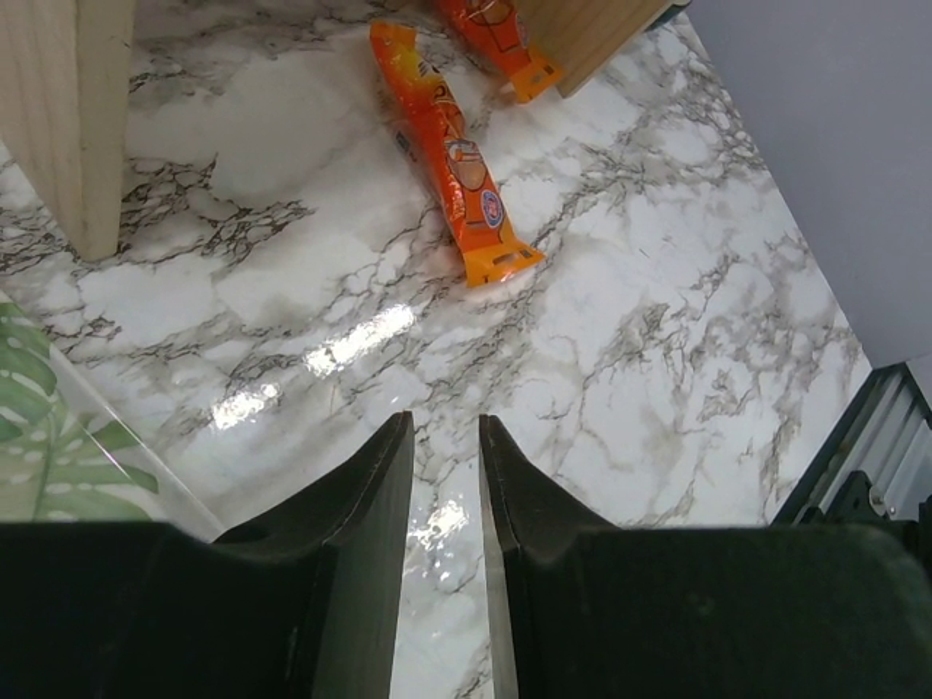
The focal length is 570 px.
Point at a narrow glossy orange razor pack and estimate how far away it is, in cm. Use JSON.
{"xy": [460, 181], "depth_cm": 35.3}
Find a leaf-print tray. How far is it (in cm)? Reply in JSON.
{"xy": [73, 465], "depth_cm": 23.6}
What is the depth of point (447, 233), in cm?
38.1
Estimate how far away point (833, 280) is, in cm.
69.6
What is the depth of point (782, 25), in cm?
62.7
